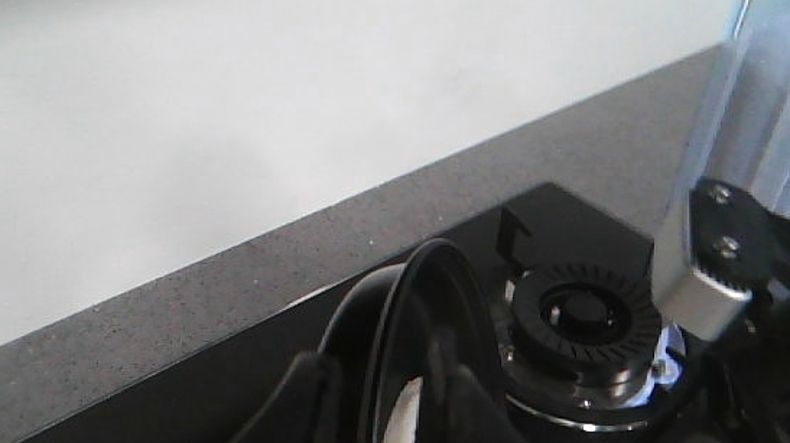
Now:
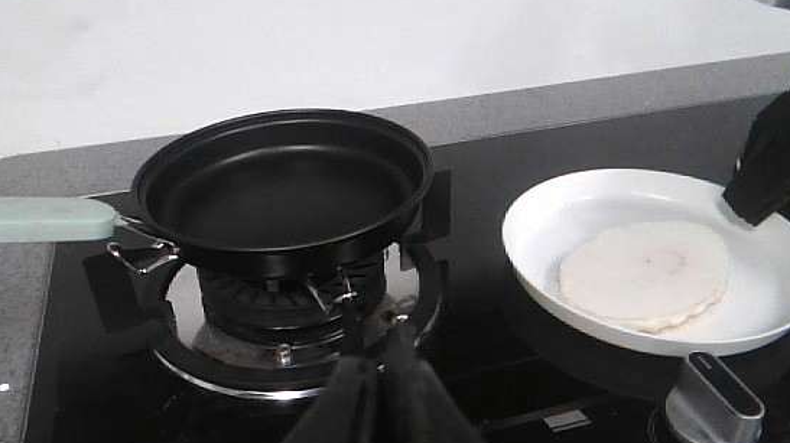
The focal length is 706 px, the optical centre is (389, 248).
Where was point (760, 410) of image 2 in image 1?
out of view
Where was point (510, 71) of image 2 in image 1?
[226, 233]
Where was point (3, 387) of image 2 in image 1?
out of view
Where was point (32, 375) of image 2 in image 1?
out of view
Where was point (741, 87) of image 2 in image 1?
[458, 199]
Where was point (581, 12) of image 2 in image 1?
[289, 160]
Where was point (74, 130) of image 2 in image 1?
out of view
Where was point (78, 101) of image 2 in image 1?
out of view
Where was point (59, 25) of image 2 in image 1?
out of view
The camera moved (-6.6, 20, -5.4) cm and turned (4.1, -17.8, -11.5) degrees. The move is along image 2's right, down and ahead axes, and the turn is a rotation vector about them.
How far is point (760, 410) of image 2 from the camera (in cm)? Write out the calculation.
In image 1: out of view, so can't triangulate
Depth by eye ≈ 30.8 cm
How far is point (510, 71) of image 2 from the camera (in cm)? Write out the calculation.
In image 1: (226, 233)
Lens distortion: small
With the camera's turn undone = (226, 233) rotated by (-4.1, 17.8, 11.5) degrees = (448, 274)
Shift in y = 274 - 71 = 203 px
Pixels from centre = 274 - 248 = 26 px
Depth = (focal length * move down - pixels from centre * move ahead) / shift = (706 * 20 - 26 * (-5.4)) / 203 = (14120 - (-140.4)) / 203 = 14260.4 / 203 = 70.2 cm
